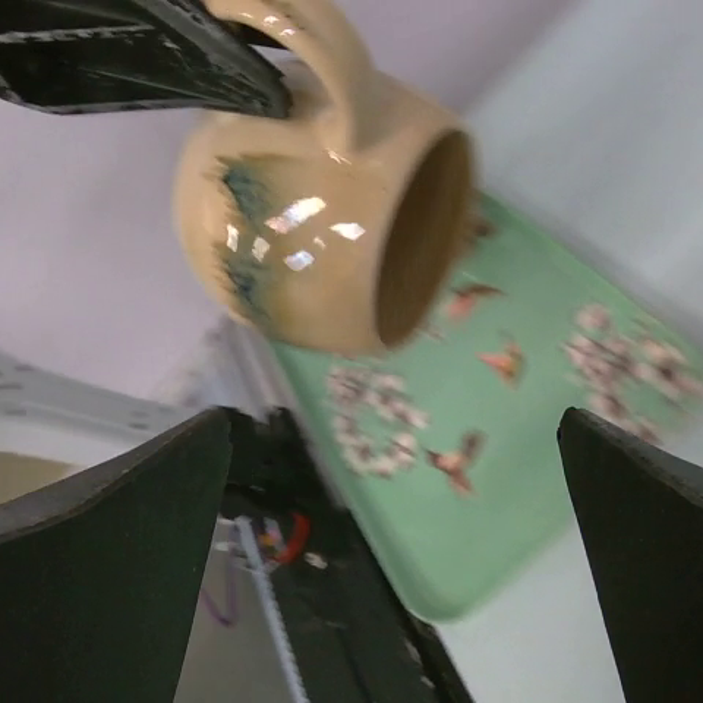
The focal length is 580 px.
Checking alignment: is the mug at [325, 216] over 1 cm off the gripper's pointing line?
yes

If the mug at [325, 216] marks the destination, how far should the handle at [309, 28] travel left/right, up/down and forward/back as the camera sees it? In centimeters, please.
right by 0.1, down by 3.9, forward by 2.5

